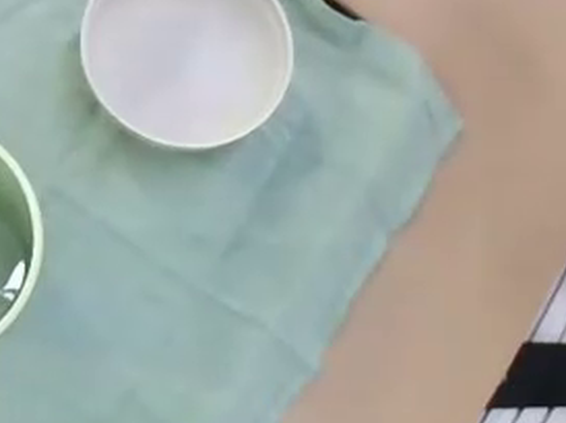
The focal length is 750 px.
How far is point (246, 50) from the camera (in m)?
0.410
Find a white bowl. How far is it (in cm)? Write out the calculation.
Pixel: (186, 36)
Edge pixels: (81, 49), (292, 49)
Size in the image = 292 - 81 = 211 px
Physical size ≈ 11.5 cm
Distance from the camera = focal length * physical size / size in the image = 750 * 11.5 / 211 = 40.9 cm
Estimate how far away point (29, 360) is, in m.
0.413
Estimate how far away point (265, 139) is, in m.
0.432
